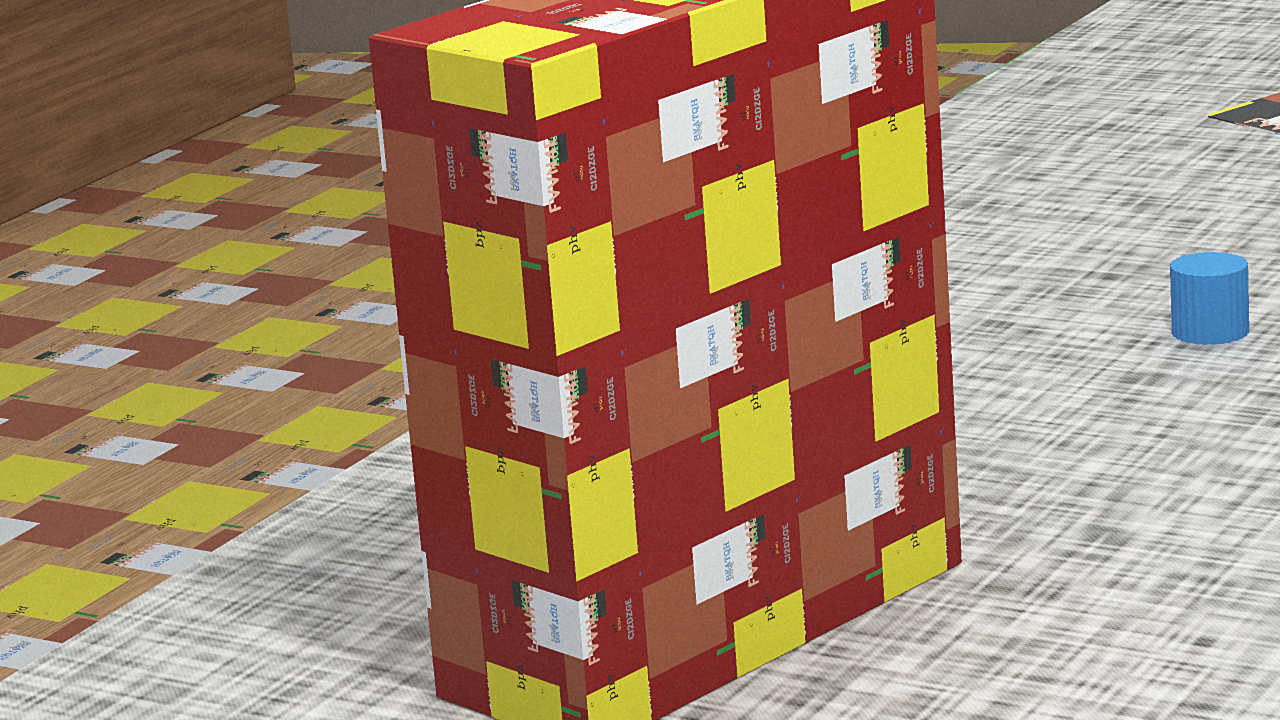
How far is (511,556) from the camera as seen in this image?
1.01 meters

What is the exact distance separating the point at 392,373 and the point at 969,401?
6.890 ft

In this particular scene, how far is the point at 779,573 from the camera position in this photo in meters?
1.06

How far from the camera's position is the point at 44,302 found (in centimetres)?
361.1

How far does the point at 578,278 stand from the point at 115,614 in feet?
0.79

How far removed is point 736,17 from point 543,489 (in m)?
0.14

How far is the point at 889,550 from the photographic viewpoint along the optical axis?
3.594 feet

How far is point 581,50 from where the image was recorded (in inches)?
37.81

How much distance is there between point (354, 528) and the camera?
1190mm

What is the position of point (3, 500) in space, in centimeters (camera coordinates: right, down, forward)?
(-54.7, 12.1, 309.6)

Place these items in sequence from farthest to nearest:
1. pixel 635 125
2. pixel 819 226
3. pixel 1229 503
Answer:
pixel 1229 503
pixel 819 226
pixel 635 125

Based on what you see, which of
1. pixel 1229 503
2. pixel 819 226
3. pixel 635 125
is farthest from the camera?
pixel 1229 503

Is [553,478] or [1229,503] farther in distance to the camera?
[1229,503]

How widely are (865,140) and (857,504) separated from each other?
0.364 ft

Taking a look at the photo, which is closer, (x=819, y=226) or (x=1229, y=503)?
(x=819, y=226)

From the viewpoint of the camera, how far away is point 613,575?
39.66 inches

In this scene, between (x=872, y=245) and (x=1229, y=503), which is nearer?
(x=872, y=245)

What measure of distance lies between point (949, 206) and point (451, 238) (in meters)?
0.52

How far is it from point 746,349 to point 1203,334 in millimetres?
315

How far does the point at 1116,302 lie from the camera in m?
1.35

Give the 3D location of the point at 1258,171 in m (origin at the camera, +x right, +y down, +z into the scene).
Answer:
(0.255, -0.078, 1.488)

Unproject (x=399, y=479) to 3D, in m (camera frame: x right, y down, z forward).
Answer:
(-0.082, 0.041, 1.229)

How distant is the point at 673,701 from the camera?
103.6 cm
